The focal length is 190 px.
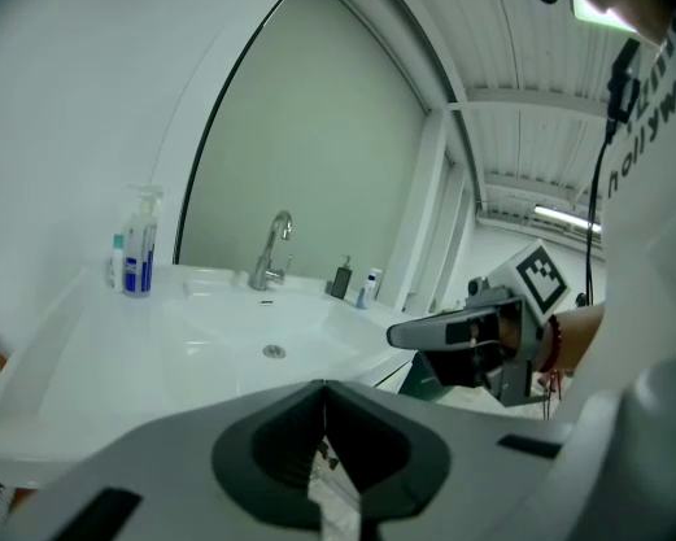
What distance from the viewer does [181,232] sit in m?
0.578

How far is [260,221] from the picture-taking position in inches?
31.37

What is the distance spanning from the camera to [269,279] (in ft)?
1.977

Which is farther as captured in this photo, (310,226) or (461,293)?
(461,293)

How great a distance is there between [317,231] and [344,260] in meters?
0.318

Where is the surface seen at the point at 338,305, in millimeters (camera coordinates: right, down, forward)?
(0, 137, 754)

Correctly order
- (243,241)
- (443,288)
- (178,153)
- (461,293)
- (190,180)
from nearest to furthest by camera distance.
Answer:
1. (178,153)
2. (190,180)
3. (243,241)
4. (443,288)
5. (461,293)

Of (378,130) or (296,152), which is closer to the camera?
(296,152)

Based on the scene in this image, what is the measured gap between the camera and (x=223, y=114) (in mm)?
558

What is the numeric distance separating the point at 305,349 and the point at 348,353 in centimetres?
14.9

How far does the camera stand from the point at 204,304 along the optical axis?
0.434 metres

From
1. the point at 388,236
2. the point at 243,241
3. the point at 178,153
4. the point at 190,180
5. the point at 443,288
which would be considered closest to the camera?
the point at 178,153

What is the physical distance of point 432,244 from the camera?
2.490 m

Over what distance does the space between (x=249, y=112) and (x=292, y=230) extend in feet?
1.803

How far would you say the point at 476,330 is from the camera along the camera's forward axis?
143 mm

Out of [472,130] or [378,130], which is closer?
[378,130]

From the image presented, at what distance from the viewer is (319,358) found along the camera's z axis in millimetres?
562

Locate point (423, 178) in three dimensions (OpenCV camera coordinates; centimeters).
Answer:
(76.9, -83.2, 162.0)

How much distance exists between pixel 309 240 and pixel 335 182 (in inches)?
14.14

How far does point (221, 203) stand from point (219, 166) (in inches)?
5.42

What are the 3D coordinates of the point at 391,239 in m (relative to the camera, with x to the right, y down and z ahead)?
(0.462, -0.273, 1.673)

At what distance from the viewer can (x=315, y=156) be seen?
2.969 ft

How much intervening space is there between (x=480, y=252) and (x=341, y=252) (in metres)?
3.892
